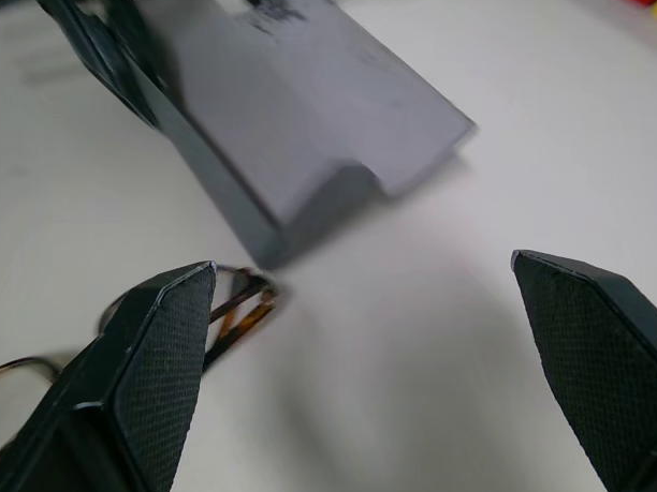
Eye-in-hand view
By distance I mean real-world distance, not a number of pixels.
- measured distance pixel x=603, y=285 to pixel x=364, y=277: 11.1 cm.
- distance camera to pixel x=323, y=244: 18.5 cm.
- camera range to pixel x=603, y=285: 7.3 cm.
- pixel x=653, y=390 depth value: 6.1 cm.
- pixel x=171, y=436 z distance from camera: 7.2 cm.
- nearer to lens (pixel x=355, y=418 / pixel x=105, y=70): Pixel x=355, y=418.
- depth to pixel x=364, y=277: 17.9 cm.
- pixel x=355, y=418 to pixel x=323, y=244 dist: 7.3 cm.
